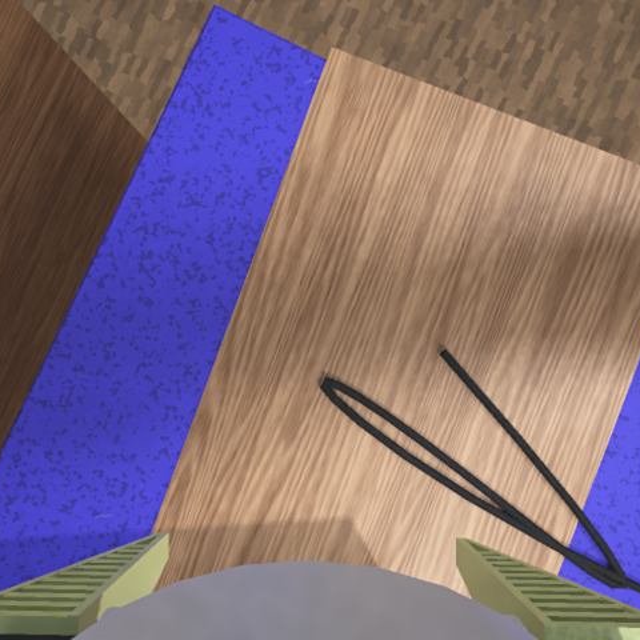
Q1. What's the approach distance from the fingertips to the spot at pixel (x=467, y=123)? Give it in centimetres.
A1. Approximately 19.2 cm

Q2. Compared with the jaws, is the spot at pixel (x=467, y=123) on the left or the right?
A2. Right

